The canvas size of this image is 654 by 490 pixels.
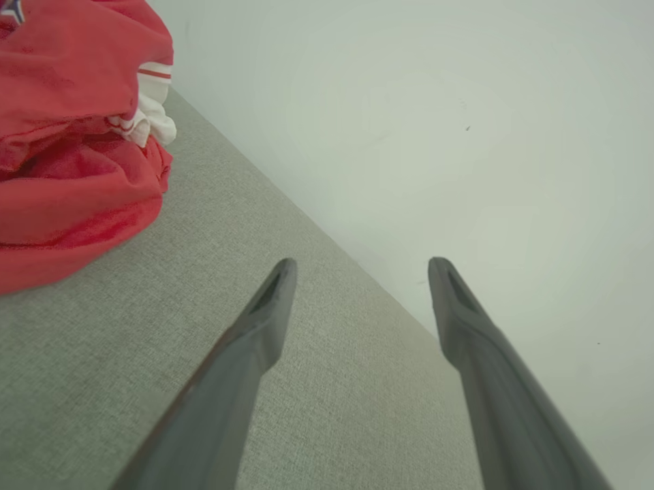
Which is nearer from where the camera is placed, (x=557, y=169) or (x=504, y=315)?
(x=557, y=169)

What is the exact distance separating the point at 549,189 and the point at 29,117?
25.93 inches

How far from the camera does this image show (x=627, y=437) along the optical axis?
30.13 inches

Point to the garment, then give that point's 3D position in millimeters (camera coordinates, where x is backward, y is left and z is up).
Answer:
(37,143), at (-168, 138, 49)

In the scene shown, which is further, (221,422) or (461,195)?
(461,195)

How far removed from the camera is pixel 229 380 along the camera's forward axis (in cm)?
7.0

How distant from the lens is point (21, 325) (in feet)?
0.554

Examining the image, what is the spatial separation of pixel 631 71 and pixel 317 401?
25.44 inches

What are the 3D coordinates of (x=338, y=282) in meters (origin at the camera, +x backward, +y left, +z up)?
(-0.402, -0.015, -0.045)

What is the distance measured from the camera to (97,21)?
179 mm

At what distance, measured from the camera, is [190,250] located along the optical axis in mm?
269

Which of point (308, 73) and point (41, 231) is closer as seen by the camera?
point (41, 231)

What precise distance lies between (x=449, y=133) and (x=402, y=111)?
0.087 metres

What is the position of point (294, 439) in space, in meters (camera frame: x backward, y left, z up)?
(-0.224, 0.022, -0.135)

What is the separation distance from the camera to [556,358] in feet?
2.285

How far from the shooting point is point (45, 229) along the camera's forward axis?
0.164 metres

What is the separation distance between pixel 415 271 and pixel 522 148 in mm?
291

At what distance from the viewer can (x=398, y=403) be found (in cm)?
32.6
